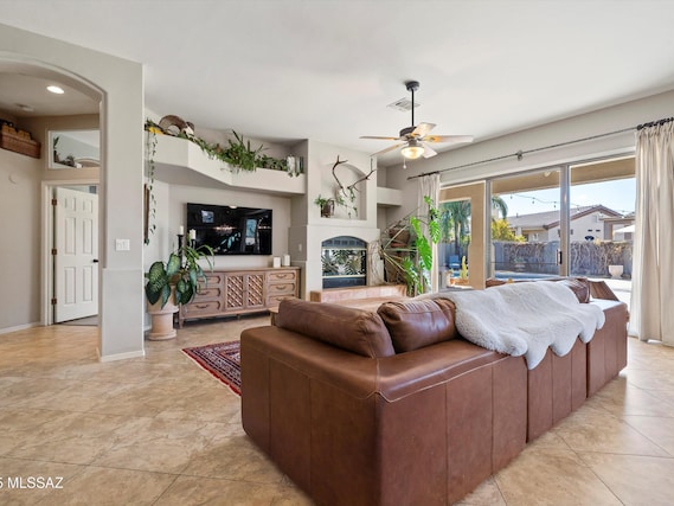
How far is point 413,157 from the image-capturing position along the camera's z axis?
12.5 feet

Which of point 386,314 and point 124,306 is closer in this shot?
point 386,314

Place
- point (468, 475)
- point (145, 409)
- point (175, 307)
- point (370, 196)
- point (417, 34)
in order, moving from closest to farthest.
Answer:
point (468, 475) < point (145, 409) < point (417, 34) < point (175, 307) < point (370, 196)

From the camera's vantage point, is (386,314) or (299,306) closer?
(386,314)

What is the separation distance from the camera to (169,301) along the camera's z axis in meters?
4.03

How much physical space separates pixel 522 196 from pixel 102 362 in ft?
18.8

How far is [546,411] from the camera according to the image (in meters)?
1.86

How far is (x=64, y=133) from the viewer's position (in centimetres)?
474

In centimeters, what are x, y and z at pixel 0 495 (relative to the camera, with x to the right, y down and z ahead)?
(-142, 103, 146)

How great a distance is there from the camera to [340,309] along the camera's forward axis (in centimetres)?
152

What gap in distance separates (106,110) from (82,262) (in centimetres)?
291

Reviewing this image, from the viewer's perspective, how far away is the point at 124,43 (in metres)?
2.97

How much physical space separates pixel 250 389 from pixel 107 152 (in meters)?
2.68

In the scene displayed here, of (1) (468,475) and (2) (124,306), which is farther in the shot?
(2) (124,306)

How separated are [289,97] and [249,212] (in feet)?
6.89

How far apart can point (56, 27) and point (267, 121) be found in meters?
2.39

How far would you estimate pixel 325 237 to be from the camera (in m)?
5.72

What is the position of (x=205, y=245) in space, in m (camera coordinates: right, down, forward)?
(-1.81, -0.10, 4.77)

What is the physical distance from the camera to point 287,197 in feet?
19.5

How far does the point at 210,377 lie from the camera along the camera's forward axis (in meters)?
2.82

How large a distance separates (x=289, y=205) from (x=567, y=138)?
4214 millimetres

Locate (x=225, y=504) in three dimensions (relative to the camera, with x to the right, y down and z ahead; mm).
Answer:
(-454, 1025, 1409)

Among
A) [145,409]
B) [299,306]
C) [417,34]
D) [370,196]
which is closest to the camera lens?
[299,306]
